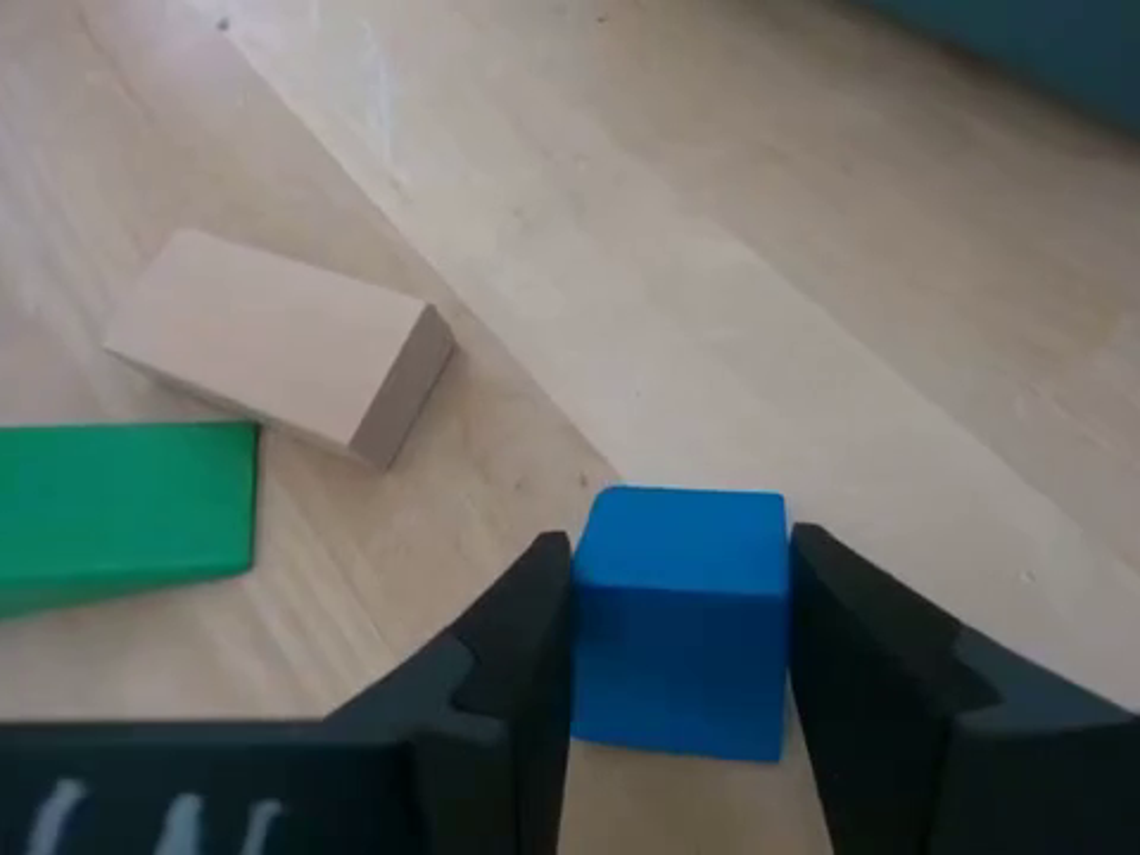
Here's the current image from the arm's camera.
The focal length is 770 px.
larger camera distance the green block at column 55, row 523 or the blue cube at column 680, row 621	green block
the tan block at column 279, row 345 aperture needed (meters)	0.03
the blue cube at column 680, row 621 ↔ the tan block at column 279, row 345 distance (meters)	0.09
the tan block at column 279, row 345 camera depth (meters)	0.14
